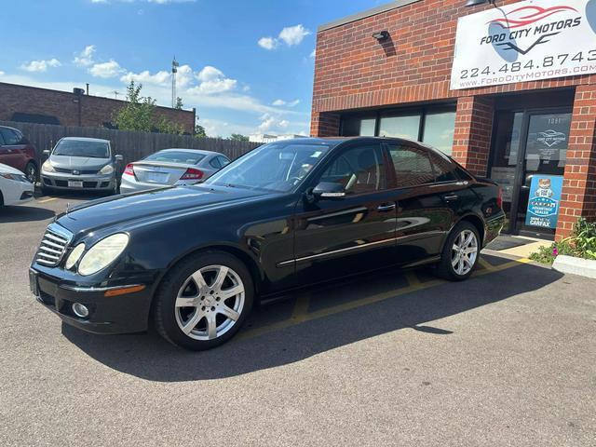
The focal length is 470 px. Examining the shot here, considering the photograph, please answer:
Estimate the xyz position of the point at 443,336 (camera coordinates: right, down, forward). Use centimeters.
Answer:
(117, 90, 375)

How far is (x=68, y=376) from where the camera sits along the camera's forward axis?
2918 mm

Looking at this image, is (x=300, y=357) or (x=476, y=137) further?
(x=476, y=137)

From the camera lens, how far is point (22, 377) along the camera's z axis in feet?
9.42

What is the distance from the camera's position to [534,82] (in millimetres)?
7156

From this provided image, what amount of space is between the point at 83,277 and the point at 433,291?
11.3 feet

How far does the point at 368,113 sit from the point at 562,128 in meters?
4.06

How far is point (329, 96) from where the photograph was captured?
10.7m

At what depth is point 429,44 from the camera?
8570 mm

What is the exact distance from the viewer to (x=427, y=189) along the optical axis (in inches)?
190

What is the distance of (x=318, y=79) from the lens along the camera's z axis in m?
10.9

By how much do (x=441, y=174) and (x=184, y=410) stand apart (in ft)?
12.1

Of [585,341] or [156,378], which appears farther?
[585,341]

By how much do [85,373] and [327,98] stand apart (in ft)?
29.1

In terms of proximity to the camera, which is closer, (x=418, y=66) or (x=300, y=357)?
(x=300, y=357)

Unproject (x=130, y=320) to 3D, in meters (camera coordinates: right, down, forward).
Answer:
(-1.08, 0.63, 3.04)

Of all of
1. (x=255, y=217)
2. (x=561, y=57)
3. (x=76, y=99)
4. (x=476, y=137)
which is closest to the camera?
(x=255, y=217)

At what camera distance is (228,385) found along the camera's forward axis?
2891 millimetres

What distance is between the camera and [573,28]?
665 centimetres

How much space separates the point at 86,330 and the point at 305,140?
2.64m

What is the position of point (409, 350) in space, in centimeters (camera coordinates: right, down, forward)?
(82, 94, 346)

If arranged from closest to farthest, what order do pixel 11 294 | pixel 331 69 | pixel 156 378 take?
pixel 156 378 < pixel 11 294 < pixel 331 69

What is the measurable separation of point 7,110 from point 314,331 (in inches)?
1113
